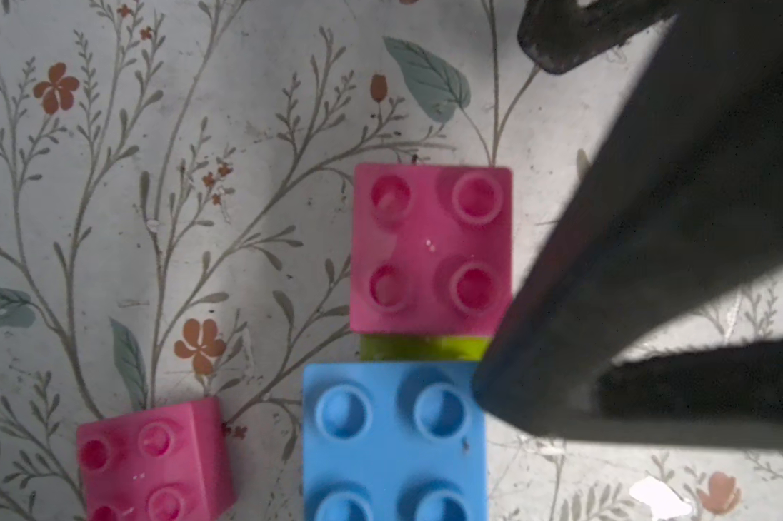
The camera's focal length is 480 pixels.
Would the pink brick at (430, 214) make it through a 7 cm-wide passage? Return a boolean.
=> true
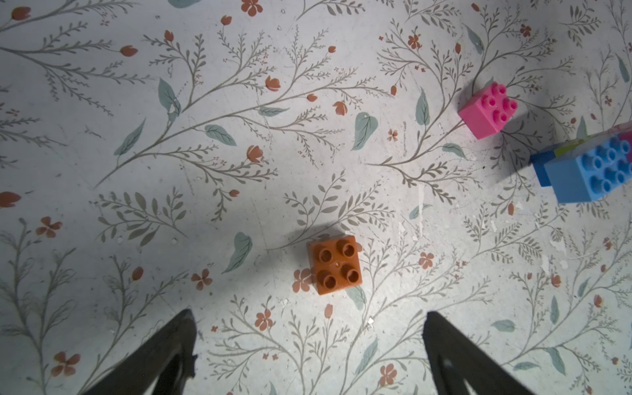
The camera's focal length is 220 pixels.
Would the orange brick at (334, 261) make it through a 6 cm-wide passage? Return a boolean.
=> true
